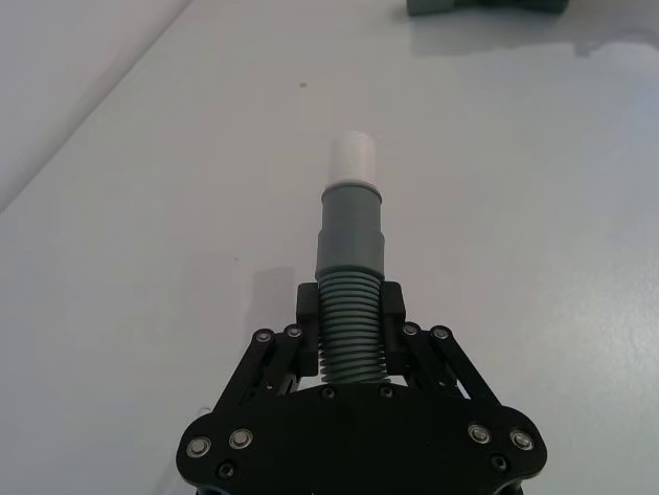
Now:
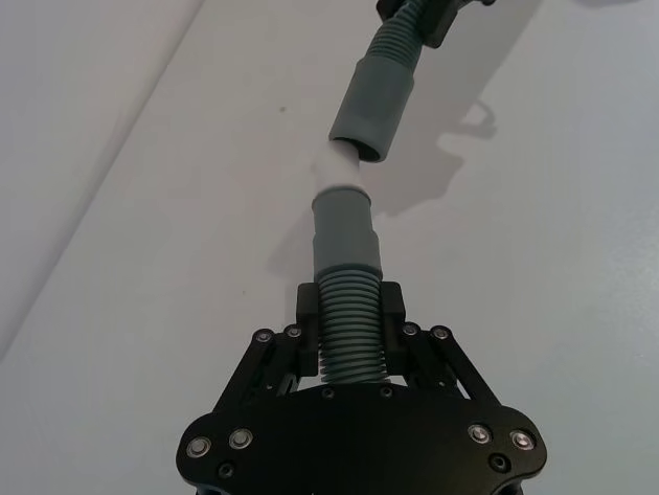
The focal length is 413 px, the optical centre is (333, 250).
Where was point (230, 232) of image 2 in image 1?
[235, 195]
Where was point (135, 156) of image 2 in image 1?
[141, 95]
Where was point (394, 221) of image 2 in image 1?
[406, 218]
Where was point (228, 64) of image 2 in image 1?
[256, 26]
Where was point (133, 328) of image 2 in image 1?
[113, 272]
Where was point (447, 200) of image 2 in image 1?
[459, 208]
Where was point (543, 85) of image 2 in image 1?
[564, 121]
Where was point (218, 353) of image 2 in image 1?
[204, 314]
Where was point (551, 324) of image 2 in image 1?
[541, 344]
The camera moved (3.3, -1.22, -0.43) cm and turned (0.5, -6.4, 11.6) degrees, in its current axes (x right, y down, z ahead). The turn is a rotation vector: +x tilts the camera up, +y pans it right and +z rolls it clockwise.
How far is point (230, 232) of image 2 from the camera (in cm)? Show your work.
Match in image 1: (235, 195)
Lens distortion: small
Corrected for the turn = (235, 195) rotated by (-0.5, 6.4, -11.6) degrees = (274, 216)
Parallax in x = 274 - 230 = 44 px
Pixels from centre = 274 - 333 = -59 px
Depth = (focal length × move right - pixels from centre × move ahead) / parallax = (413 × 3.3 - (-59) × (-0.43)) / 44 = (1362.9 - 25.37) / 44 = 1337.53 / 44 = 30.4 cm
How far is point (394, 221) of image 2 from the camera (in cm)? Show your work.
Match in image 1: (406, 218)
Lens distortion: small
Corrected for the turn = (406, 218) rotated by (-0.5, 6.4, -11.6) degrees = (446, 202)
Parallax in x = 446 - 394 = 52 px
Pixels from centre = 446 - 333 = 113 px
Depth = (focal length × move right - pixels from centre × move ahead) / parallax = (413 × 3.3 - 113 × (-0.43)) / 52 = (1362.9 - (-48.59)) / 52 = 1411.49 / 52 = 27.1 cm
